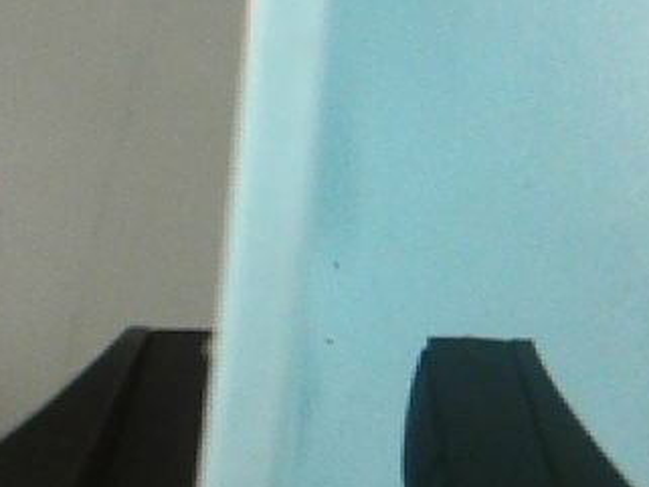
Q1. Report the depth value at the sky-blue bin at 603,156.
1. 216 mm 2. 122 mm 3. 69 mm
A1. 1. 216 mm

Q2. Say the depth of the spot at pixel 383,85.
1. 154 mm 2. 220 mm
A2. 2. 220 mm

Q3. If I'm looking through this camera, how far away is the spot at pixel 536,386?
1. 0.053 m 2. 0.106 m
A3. 2. 0.106 m

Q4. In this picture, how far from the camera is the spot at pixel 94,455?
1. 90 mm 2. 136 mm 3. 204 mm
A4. 1. 90 mm

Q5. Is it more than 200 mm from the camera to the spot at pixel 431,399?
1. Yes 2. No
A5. 2. No

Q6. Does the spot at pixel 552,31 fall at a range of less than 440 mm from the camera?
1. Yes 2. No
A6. 1. Yes

